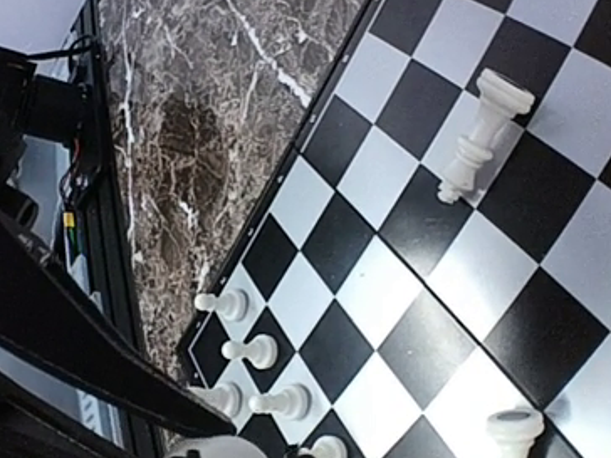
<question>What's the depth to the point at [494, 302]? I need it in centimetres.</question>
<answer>18.0 centimetres</answer>
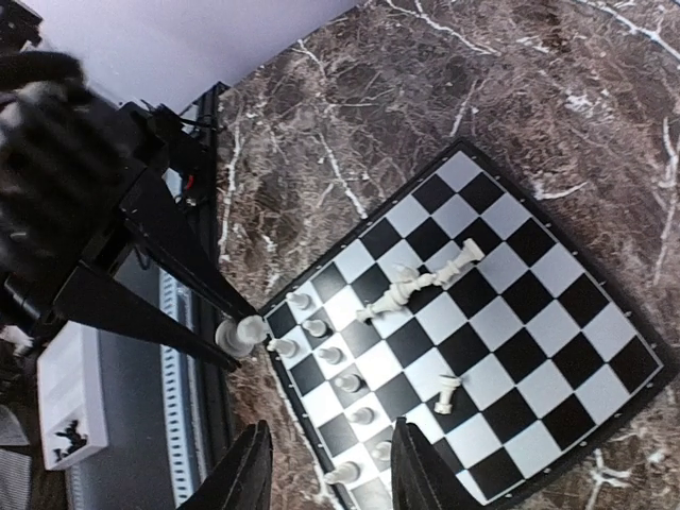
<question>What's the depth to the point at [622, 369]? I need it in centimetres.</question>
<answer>19.1 centimetres</answer>
